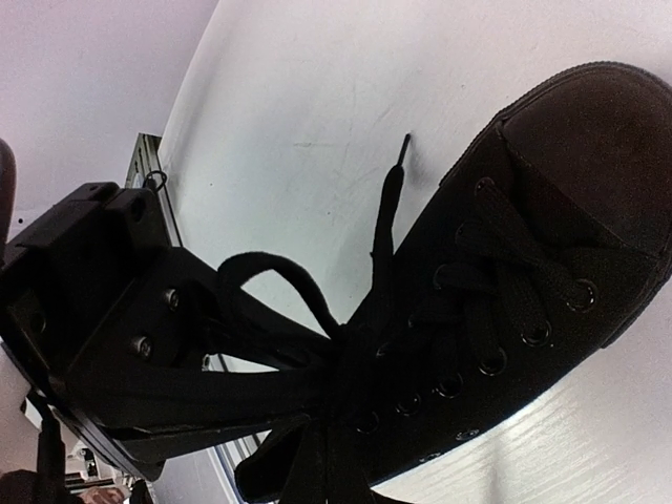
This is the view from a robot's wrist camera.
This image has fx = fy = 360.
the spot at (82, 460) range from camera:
0.712 m
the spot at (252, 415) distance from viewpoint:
0.094 m
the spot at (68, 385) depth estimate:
0.075 m
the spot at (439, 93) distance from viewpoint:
0.167 m
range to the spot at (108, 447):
0.097 m
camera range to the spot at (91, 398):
0.076 m
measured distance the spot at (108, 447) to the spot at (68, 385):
0.039 m
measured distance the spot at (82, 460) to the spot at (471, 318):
1.083 m
